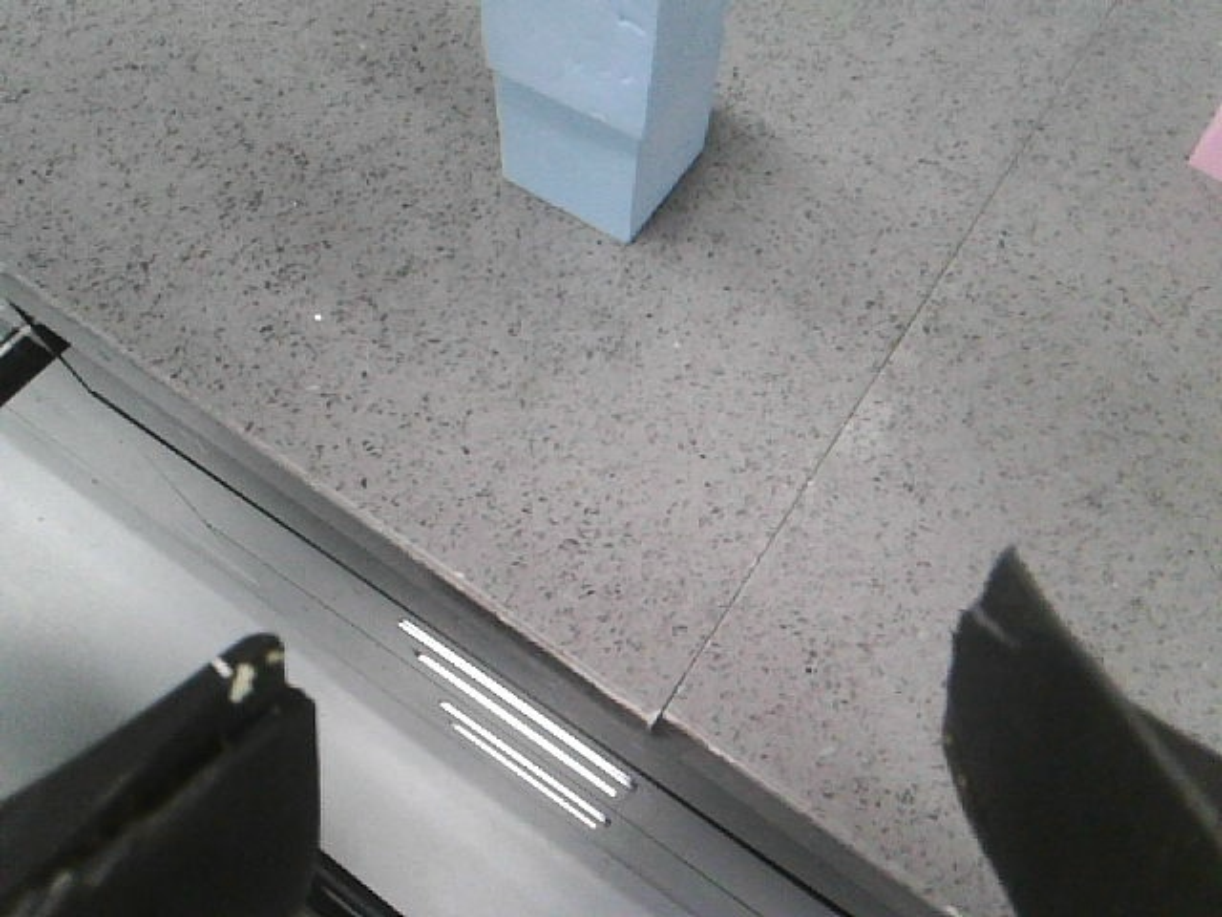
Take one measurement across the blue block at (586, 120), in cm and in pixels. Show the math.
True span: about 7.8 cm
Edge pixels: (501, 120), (707, 120)
Apparent span = 707 - 501 = 206 px
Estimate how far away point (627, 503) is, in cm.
31.4
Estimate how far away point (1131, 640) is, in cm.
30.3
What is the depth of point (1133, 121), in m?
0.41
